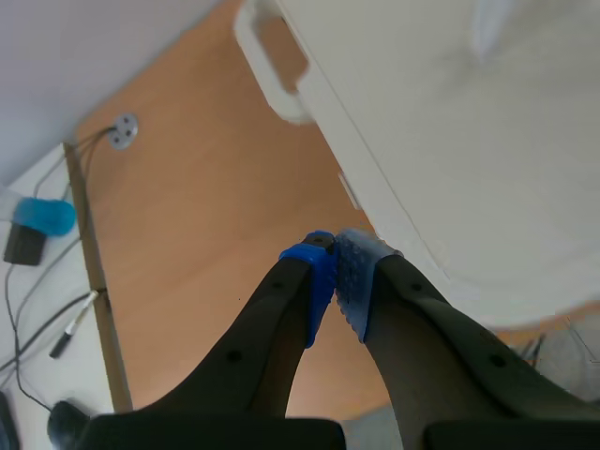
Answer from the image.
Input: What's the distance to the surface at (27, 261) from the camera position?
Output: 68.1 cm
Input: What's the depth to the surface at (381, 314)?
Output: 10.3 cm
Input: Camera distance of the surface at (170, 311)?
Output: 56.3 cm
